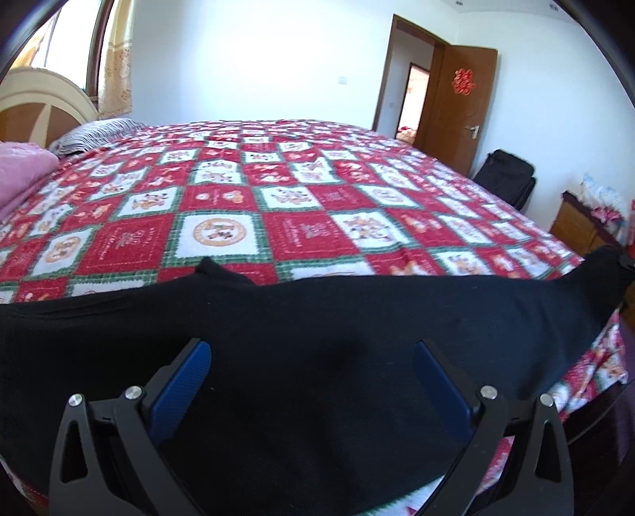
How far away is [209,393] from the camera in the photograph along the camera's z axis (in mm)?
103

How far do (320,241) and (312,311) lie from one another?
0.360 feet

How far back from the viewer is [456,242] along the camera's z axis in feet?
0.943

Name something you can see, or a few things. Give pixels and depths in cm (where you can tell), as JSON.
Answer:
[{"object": "striped pillow", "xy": [96, 133]}, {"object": "open door", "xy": [465, 104], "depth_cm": 174.6}, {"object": "pink blanket", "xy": [24, 171]}]

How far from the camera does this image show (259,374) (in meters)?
0.116

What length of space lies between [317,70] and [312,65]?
7.9 centimetres

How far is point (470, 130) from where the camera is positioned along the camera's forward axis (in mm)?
1813

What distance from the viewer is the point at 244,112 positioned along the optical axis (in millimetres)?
1847

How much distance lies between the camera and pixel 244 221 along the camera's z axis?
24.8 centimetres

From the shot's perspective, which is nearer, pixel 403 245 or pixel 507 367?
pixel 507 367

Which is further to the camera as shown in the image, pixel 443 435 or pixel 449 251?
pixel 449 251

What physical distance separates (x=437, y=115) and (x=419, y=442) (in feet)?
10.529

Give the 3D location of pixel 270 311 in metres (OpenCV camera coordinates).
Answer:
(-0.024, 0.024, 0.142)

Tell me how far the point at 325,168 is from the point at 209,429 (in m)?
0.471

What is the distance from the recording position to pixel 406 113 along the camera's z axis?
361.5 cm

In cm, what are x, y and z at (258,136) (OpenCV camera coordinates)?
(-16.3, -42.3, 67.3)

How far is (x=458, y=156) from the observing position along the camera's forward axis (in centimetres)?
208.0

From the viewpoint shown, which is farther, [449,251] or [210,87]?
[210,87]
